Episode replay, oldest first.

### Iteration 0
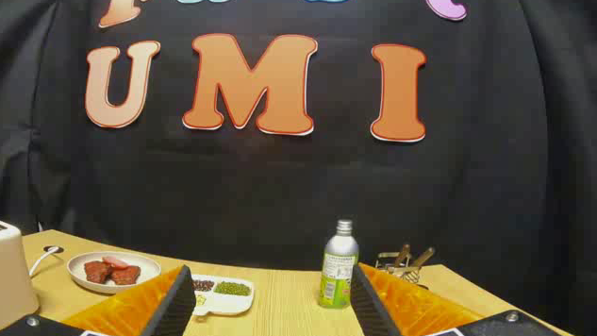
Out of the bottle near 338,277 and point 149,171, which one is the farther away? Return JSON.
{"result": "point 149,171"}
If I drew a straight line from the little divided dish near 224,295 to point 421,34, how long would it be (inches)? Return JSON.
{"result_in": 36.0}

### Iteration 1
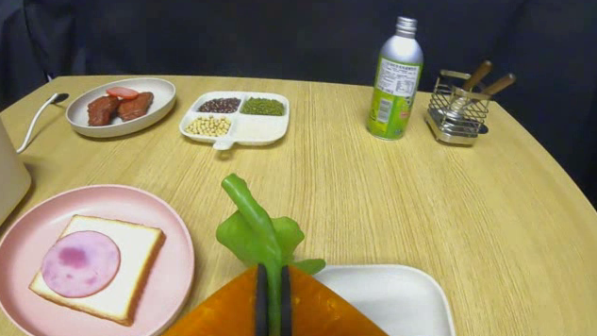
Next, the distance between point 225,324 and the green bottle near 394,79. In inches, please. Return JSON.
{"result_in": 16.0}
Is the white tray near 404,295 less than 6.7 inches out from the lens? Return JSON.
{"result": false}
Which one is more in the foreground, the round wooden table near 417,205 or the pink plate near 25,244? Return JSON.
{"result": "pink plate"}
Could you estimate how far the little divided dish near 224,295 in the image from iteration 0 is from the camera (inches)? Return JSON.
{"result_in": 20.9}
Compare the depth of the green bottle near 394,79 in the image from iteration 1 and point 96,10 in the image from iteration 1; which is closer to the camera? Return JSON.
{"result": "green bottle near 394,79 in the image from iteration 1"}
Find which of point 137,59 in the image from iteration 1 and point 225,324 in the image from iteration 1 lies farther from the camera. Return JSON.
{"result": "point 137,59 in the image from iteration 1"}
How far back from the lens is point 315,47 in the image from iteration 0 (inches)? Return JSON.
{"result_in": 31.3}
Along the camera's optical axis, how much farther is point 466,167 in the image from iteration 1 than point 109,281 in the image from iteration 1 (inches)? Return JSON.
{"result_in": 8.2}
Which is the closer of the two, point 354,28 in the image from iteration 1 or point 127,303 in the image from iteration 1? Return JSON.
{"result": "point 127,303 in the image from iteration 1"}
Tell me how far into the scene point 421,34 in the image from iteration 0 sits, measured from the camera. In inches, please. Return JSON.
{"result_in": 30.7}
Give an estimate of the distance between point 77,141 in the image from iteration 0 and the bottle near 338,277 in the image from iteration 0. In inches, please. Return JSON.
{"result_in": 38.4}
